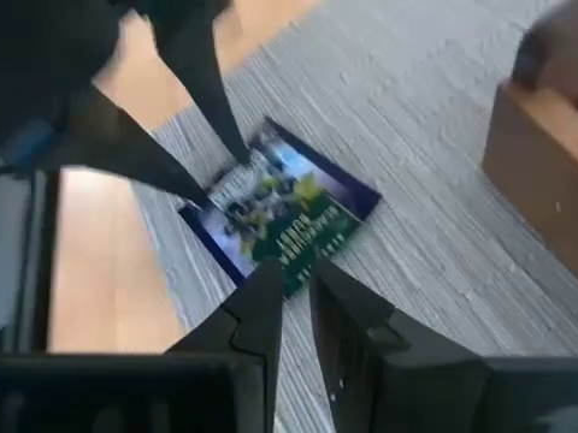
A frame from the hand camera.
[request] What depth does the camera see the dark blue blackcurrant tea sachet at (281, 209) at, in centimeters? A rough figure will do.
[reply] In camera coordinates, the dark blue blackcurrant tea sachet at (281, 209) has a depth of 17 cm.
